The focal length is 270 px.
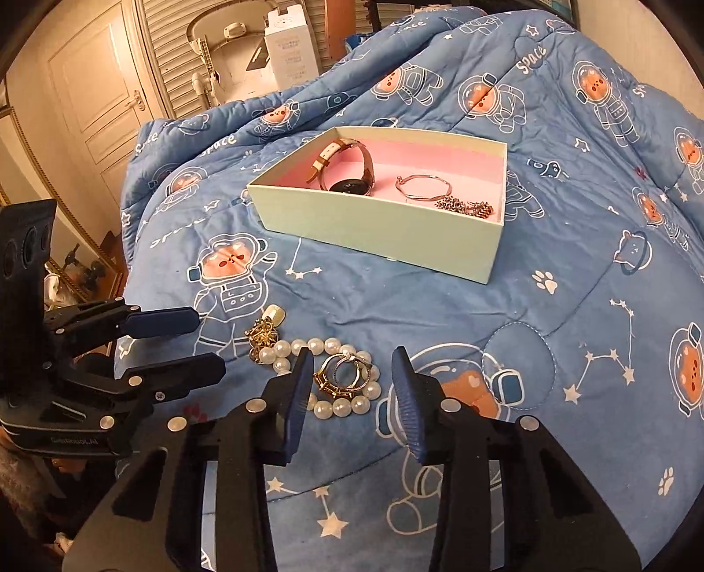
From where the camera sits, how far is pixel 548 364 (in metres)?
0.122

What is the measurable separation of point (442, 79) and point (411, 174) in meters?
0.195

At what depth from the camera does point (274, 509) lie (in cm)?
9.0

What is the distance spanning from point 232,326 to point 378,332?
0.309ft

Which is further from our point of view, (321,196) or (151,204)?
(151,204)

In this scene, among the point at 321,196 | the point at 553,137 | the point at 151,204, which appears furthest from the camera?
the point at 151,204

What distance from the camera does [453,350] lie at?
0.139 metres

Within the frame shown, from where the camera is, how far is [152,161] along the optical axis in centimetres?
33.8

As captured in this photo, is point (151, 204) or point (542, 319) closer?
point (542, 319)

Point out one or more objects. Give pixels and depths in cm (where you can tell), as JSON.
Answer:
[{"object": "gold chain", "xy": [264, 335]}, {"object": "white door", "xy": [101, 88]}, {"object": "thin bangle", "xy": [423, 187]}, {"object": "pale green box", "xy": [374, 229], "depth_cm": 17.7}, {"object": "white carton", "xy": [291, 49]}, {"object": "pearl bracelet", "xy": [335, 405]}]

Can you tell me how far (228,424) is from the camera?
6.4 cm

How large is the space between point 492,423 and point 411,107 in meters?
0.420

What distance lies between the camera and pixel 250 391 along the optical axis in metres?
0.134

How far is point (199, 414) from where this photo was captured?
121 mm

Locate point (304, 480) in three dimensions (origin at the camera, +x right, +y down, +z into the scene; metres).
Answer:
(-0.022, 0.093, 0.101)

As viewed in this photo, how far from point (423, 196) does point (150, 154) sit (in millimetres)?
456

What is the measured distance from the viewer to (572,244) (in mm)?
170

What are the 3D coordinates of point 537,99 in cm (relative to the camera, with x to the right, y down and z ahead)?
(26.5, -26.4, 24.9)
